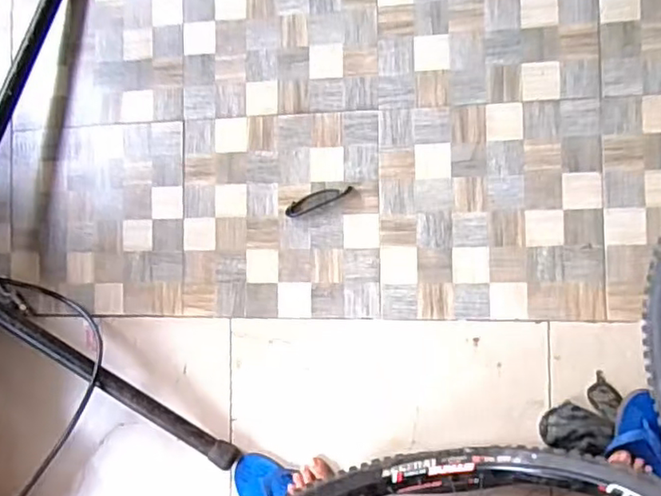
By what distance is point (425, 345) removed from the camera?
1.12m

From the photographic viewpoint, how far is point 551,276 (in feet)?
3.56

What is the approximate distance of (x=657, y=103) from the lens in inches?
41.97

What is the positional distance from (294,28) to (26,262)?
74.3cm

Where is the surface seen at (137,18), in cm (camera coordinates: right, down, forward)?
(-39.5, -47.0, 123.2)

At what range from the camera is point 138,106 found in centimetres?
121.9

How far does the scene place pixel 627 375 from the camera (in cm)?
104.4

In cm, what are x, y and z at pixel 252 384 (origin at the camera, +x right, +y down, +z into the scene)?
(-15.2, 26.7, 117.6)

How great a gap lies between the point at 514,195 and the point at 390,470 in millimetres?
548

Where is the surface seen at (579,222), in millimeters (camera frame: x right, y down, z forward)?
(445, -46, 1076)

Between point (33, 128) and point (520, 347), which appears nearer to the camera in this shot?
point (520, 347)

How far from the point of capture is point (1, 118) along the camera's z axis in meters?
1.22

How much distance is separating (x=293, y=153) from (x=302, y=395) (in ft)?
1.54

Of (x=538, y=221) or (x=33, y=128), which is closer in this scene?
(x=538, y=221)

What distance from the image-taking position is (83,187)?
4.099 feet

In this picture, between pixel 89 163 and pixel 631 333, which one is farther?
pixel 89 163

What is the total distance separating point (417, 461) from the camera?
3.612 feet

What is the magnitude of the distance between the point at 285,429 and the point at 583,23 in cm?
93.3

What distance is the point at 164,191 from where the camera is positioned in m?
1.22

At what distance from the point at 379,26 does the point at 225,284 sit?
58.2cm

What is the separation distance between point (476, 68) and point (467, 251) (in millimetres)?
340
